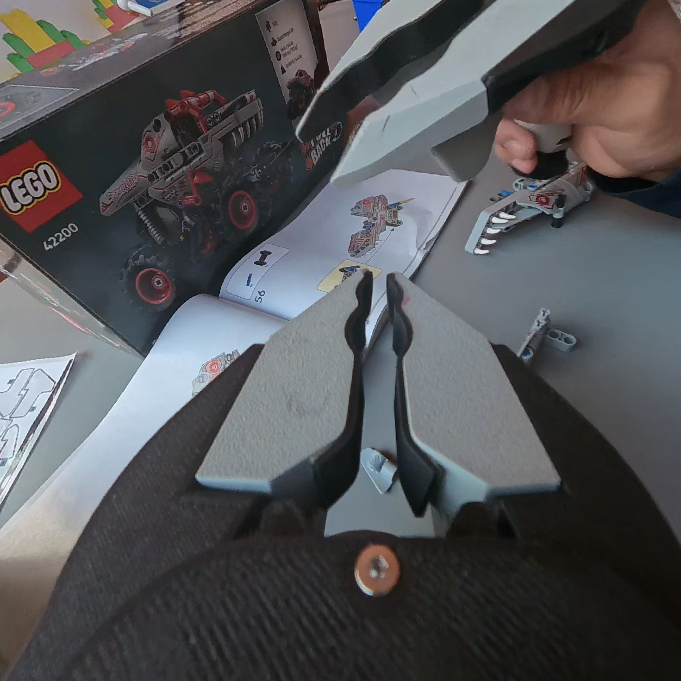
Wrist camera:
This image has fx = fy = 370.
From where this photo was taken, how far away is pixel x=511, y=220? [m]

Maybe 0.241 m.

Tell me the distance from the viewpoint to pixel x=99, y=15. [m]

Estimated at 0.305 m.

Say the depth of pixel x=106, y=274. [m]

Depth: 0.219 m.

How long would a straight line from pixel x=106, y=274 to pixel x=99, y=15 be? [m]

~0.252 m

Determine whether pixel x=7, y=140 is located at a distance greater than 0.32 m from the camera. Reply YES or NO.

NO

Is pixel x=293, y=202 in front of pixel x=456, y=445, as seen from the camera? Reply YES or NO.

NO

Estimate the distance between the camera and pixel x=307, y=321. [m]

That's 0.105 m.

